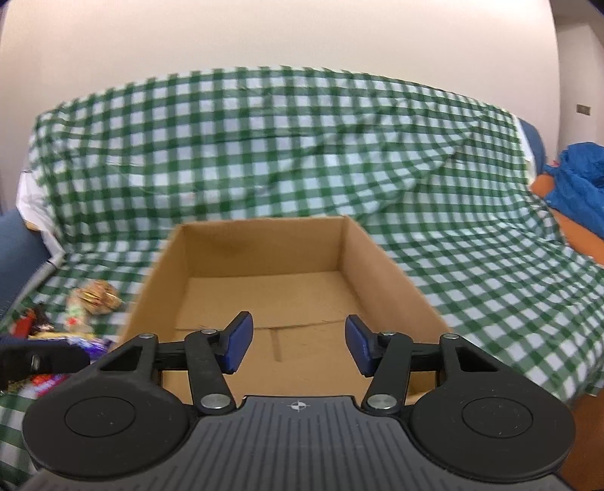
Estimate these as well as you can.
- Estimate the true distance between the green checked cloth seen at (264, 151) and the point at (476, 94). (in centimetres) Round it.
- 93 cm
- depth from camera for the cardboard box seen at (287, 302)
(in centimetres) Round it.
- 42 cm
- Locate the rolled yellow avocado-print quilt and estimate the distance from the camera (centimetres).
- I can't answer that: there isn't a rolled yellow avocado-print quilt in the photo.
- At which pixel can you see any snacks, and how far away, in centimetres?
- (87, 302), 37 cm
